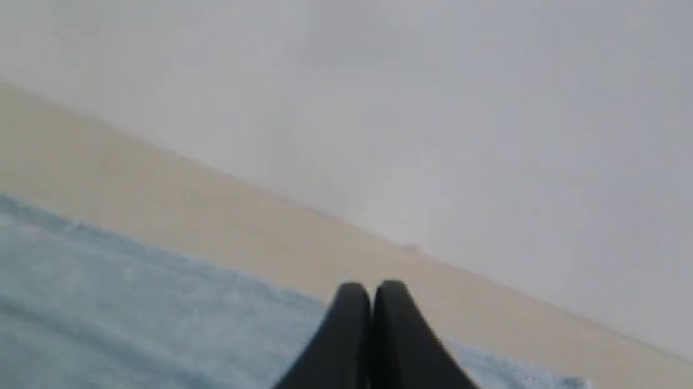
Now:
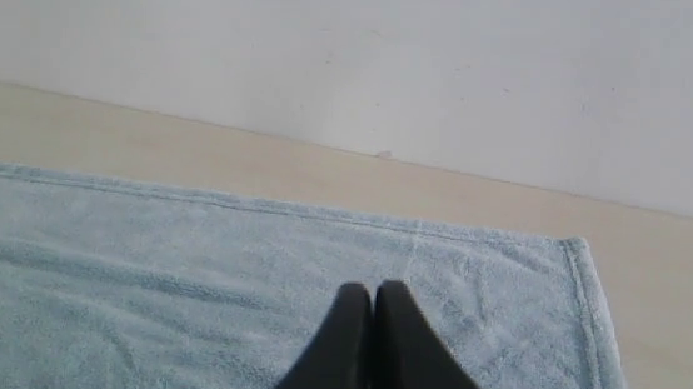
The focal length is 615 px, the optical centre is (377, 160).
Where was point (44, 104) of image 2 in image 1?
[106, 150]
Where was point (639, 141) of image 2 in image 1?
[657, 286]
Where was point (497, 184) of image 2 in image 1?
[515, 298]
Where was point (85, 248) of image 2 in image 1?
[130, 329]
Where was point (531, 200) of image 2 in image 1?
[545, 323]
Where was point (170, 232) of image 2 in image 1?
[206, 319]
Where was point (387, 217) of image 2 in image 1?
hidden
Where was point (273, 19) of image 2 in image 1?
[326, 113]
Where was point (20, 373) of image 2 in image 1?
out of view
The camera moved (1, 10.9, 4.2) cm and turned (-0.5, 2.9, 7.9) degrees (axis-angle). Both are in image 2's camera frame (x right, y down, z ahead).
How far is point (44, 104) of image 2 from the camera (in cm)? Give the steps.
In image 1: (106, 150)
Lens distortion: small
Without the rotation = (106, 150) rotated by (0.5, -2.9, -7.9) degrees = (69, 185)
Disparity in y = 185 - 104 = 81 px
Pixels from centre = 185 - 160 = 25 px
Depth = (focal length · move down - pixels from centre · move ahead) / disparity = (615 · 10.9 - 25 · 4.2) / 81 = (6703.5 - 105) / 81 = 6598.5 / 81 = 81.5 cm
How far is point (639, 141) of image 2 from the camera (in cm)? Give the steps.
In image 1: (657, 286)
Lens distortion: small
Without the rotation = (657, 286) rotated by (0.5, -2.9, -7.9) degrees = (634, 241)
Disparity in y = 241 - 141 = 100 px
Pixels from centre = 241 - 160 = 81 px
Depth = (focal length · move down - pixels from centre · move ahead) / disparity = (615 · 10.9 - 81 · 4.2) / 100 = (6703.5 - 340.2) / 100 = 6363.3 / 100 = 63.6 cm
